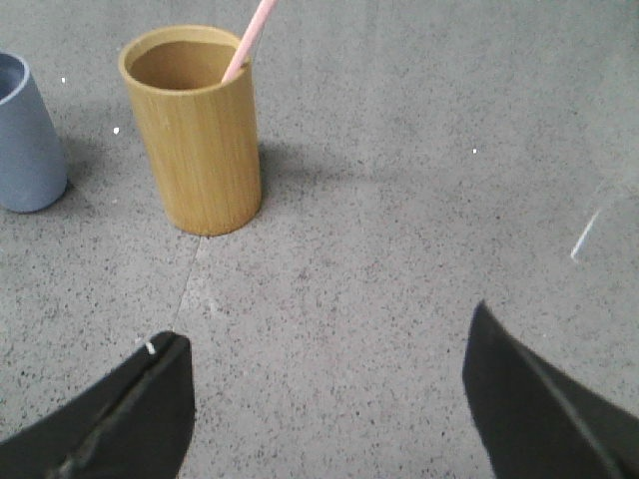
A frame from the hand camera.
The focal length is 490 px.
If the blue cup seen at <32, 159> were pushed straight toward the thin pale pink chopstick seen at <236, 62>, which way would it move from the camera's view, right or left?
(1) left (2) right
Answer:
2
Copying the photo's arrangement of the blue cup seen at <32, 159> and the bamboo cylinder seen at <196, 122> onto a shelf, which side would the bamboo cylinder seen at <196, 122> occupy, right or left?
(1) left (2) right
Answer:
2
To tow the bamboo cylinder seen at <196, 122> further from the centre of the photo, which side of it should the rope be tied to, right or left?
(1) right (2) left
Answer:
2
